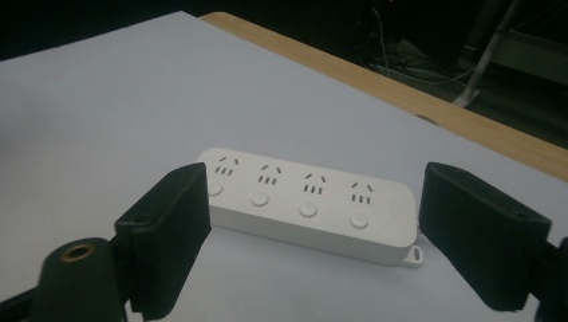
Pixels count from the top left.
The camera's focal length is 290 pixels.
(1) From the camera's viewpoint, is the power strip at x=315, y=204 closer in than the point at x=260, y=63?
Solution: yes
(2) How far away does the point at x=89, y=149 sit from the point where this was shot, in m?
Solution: approx. 0.327 metres
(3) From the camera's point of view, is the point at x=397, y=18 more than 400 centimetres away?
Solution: no
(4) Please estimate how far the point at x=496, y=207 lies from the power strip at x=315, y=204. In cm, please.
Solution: approx. 17.8 centimetres
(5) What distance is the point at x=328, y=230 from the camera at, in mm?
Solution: approx. 227 millimetres
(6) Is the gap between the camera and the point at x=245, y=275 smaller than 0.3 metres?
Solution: yes
